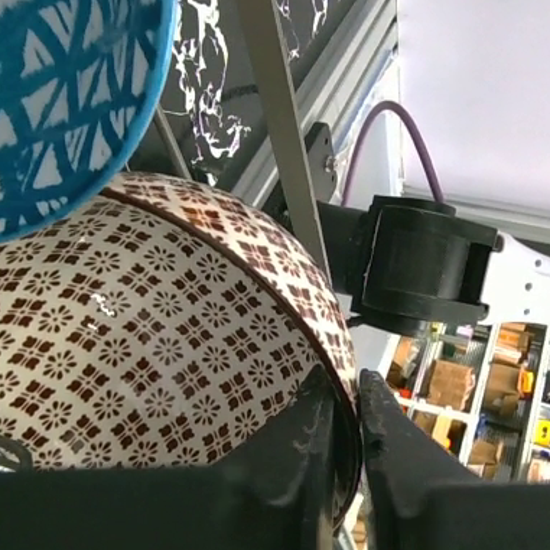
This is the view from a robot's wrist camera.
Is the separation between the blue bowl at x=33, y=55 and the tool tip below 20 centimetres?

yes

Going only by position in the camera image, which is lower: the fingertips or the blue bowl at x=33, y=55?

the fingertips

